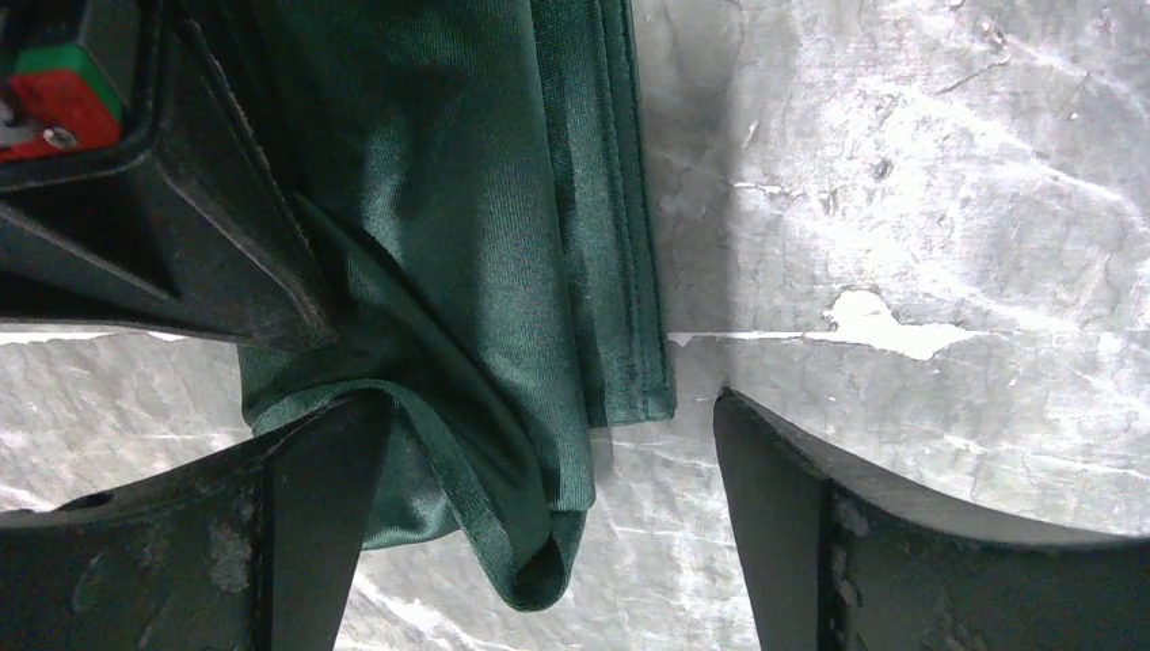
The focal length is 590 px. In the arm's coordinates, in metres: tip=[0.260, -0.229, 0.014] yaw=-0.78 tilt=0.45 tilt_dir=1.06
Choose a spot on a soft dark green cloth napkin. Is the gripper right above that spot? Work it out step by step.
Soft dark green cloth napkin: pixel (461, 111)
Going straight down, the gripper lands at: (549, 397)
Error right in the picture ≈ -0.017 m
Error up in the picture ≈ 0.069 m
Picture right, in the arm's axes = (cos(yaw), sin(yaw)) = (cos(-0.78), sin(-0.78)) = (0.711, -0.703)
Picture up, in the arm's axes = (-sin(yaw), cos(yaw)) = (0.703, 0.711)
Move = error right × picture right + error up × picture up = -0.017 × (0.711, -0.703) + 0.069 × (0.703, 0.711) = (0.036, 0.061) m
Target = tip + move = (0.260, -0.229) + (0.036, 0.061) = (0.296, -0.168) m
Length of the move = √(0.036² + 0.061²) = 0.071 m
Lined up (within 0.02 m)? 0.071 ≥ 0.02, so no
